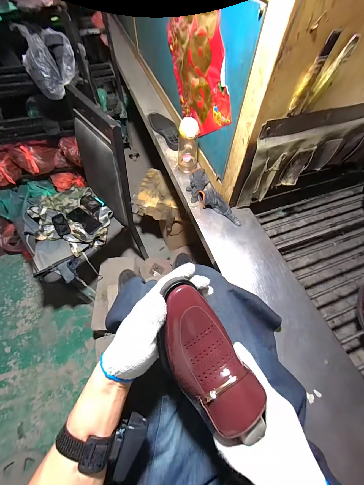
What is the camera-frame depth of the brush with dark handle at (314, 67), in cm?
40.9
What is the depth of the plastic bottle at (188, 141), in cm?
74.8
